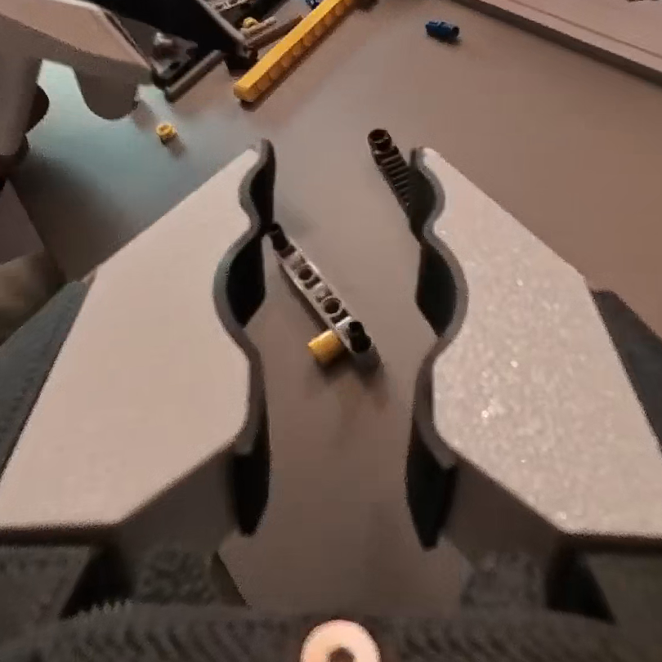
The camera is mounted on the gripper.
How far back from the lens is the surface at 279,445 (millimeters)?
Estimated at 186 millimeters.
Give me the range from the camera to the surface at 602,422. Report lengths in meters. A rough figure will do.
Estimated at 0.08 meters.
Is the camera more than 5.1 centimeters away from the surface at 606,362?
Yes
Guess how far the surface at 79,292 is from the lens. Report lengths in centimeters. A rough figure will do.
About 9 centimeters.
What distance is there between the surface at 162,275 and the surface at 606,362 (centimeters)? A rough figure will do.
Estimated: 6 centimeters.
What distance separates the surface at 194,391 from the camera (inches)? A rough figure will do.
That's 3 inches.
